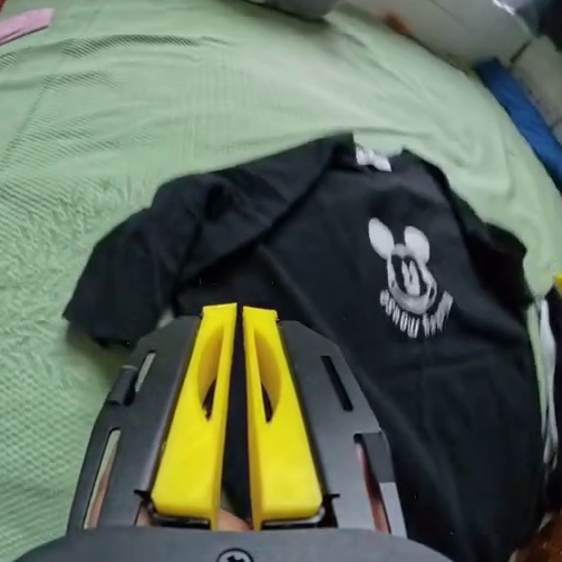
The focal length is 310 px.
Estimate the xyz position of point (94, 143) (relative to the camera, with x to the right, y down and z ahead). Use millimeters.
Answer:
(-233, -187, 346)

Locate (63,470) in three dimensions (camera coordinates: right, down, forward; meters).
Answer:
(-0.184, 0.157, 0.193)

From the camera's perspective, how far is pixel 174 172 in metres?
0.359

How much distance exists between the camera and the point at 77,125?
350 mm

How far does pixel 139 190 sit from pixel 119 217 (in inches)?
1.74

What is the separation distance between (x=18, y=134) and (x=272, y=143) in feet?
1.185

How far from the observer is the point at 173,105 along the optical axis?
1.362 ft

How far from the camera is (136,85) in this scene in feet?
1.366

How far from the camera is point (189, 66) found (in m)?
0.474

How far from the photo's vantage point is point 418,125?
0.675 m

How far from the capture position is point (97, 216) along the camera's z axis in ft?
0.996

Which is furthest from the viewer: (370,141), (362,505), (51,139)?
(370,141)

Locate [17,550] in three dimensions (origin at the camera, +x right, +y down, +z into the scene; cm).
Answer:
(-23.2, 23.3, 14.3)

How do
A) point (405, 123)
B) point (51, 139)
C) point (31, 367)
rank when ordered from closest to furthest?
1. point (31, 367)
2. point (51, 139)
3. point (405, 123)

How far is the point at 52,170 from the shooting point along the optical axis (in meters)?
0.310

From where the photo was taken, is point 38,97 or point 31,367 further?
point 38,97

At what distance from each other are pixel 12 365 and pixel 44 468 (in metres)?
0.100

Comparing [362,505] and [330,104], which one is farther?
[330,104]

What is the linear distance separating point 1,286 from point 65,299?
7.7 centimetres

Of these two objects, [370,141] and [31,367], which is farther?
[370,141]

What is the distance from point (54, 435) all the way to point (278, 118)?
50.7cm

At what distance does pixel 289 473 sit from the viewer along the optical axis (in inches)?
2.56

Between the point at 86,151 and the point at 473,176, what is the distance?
0.771m
